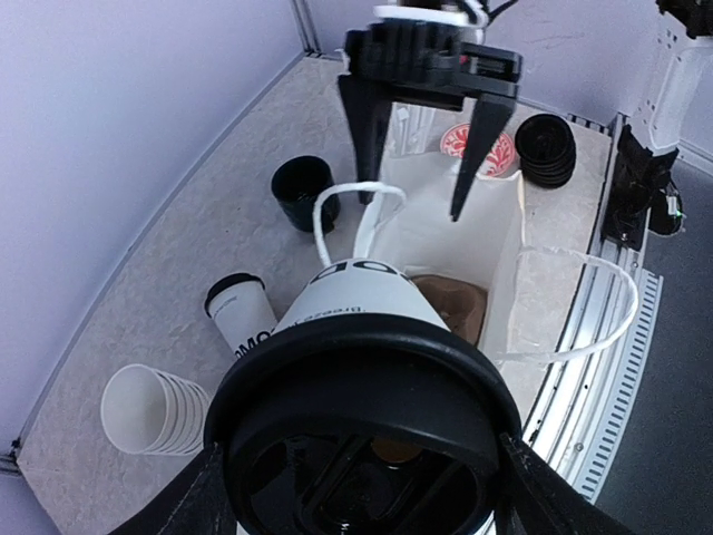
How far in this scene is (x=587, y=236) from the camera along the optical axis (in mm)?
522

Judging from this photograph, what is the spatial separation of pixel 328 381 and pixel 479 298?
404mm

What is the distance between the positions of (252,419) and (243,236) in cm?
57.8

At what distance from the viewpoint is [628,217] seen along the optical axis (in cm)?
50.6

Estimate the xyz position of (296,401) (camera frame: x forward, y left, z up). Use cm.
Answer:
(7.8, 1.3, -2.8)

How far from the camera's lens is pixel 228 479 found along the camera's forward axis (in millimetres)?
79

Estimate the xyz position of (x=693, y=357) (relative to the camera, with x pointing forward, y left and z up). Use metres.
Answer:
(0.404, -0.475, -0.126)

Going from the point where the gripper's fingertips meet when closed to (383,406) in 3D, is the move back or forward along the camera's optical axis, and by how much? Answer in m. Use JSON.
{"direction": "back", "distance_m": 0.019}

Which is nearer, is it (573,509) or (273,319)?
(573,509)

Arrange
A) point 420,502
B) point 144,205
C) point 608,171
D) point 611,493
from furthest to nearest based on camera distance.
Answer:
1. point 144,205
2. point 608,171
3. point 611,493
4. point 420,502

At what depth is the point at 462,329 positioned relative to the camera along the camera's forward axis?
448 mm

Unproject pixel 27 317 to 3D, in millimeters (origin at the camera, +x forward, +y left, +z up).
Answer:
(519, 582, -86)

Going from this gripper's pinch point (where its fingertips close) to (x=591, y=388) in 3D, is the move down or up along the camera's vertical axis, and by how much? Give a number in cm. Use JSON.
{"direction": "down", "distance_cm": 10.2}

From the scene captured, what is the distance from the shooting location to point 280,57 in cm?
83.4

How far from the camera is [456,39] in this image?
0.177 metres

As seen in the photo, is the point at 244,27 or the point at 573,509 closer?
the point at 573,509

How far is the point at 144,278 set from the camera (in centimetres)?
63.1

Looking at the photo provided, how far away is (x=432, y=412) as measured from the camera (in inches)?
2.98

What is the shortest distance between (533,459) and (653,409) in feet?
1.617

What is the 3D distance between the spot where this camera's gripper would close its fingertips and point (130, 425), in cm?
35.2

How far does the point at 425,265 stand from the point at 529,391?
0.680 ft

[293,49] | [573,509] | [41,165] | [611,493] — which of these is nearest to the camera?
[573,509]

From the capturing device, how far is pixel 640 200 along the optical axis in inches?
19.21

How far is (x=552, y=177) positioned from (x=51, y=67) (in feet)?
2.564

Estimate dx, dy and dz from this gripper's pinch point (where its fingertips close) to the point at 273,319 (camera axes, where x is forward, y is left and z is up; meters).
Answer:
(0.410, 0.111, -0.016)

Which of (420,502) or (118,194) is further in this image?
(118,194)

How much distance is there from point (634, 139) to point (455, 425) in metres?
0.547
